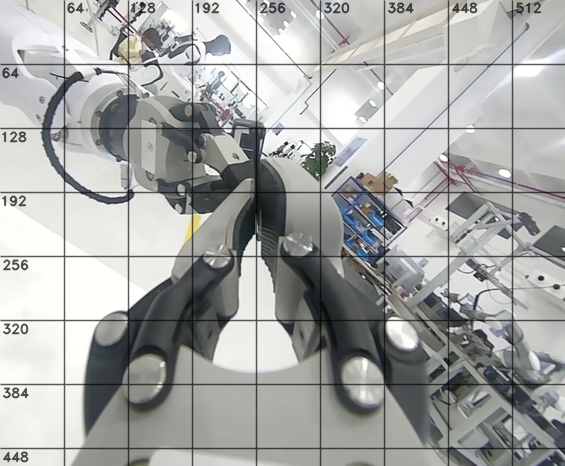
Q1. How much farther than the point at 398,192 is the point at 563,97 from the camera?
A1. about 1.34 m

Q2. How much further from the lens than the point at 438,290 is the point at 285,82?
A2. about 5.47 m

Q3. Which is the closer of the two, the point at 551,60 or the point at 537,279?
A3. the point at 551,60

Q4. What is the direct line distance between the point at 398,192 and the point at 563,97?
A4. about 5.21 m

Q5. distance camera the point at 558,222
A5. about 10.99 m

